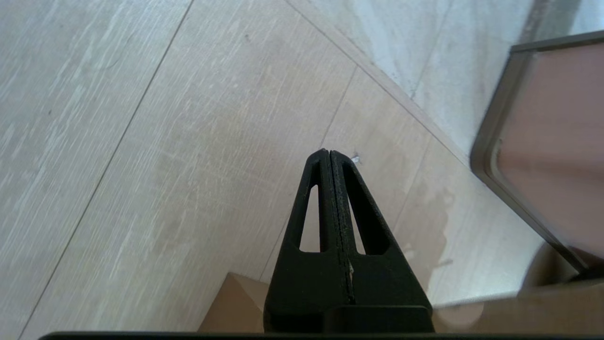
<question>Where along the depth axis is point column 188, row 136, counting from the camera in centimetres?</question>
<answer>28.1 centimeters</answer>
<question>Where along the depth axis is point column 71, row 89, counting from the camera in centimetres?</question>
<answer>23.4 centimeters</answer>
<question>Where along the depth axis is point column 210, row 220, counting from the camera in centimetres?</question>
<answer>30.3 centimeters</answer>
